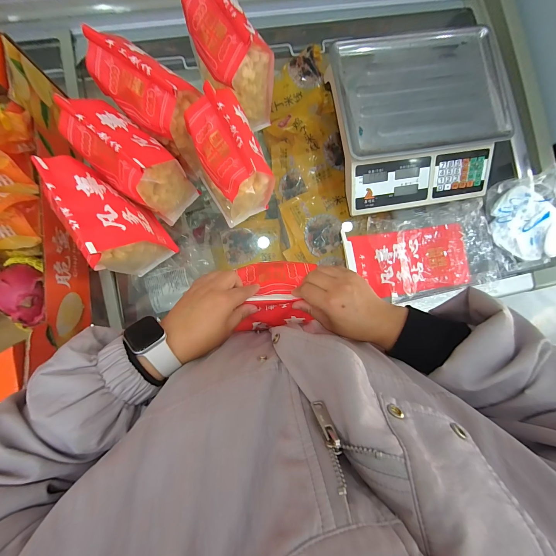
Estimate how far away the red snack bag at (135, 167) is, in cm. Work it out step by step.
Edges: (53, 96), (190, 205)
Actual size ≈ 29.5 cm
Apparent size = sqrt((190 - 53)^2 + (205 - 96)^2) = 175 px
Focal length ≈ 270 px
Distance from the camera = focal length * actual size / apparent size = 270 * 29.5 / 175 = 45.5 cm
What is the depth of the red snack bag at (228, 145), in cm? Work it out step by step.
Edges: (204, 82), (265, 210)
Actual size ≈ 24.9 cm
Apparent size = sqrt((265 - 204)^2 + (210 - 82)^2) = 142 px
Distance from the camera = focal length * actual size / apparent size = 270 * 24.9 / 142 = 47.3 cm
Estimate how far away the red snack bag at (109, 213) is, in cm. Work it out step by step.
Edges: (64, 155), (146, 274)
Actual size ≈ 24.0 cm
Apparent size = sqrt((146 - 64)^2 + (274 - 155)^2) = 145 px
Distance from the camera = focal length * actual size / apparent size = 270 * 24.0 / 145 = 44.7 cm
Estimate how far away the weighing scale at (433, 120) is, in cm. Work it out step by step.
Edges: (341, 142), (516, 114)
Actual size ≈ 36.9 cm
Apparent size = sqrt((516 - 341)^2 + (142 - 114)^2) = 177 px
Distance from the camera = focal length * actual size / apparent size = 270 * 36.9 / 177 = 56.3 cm
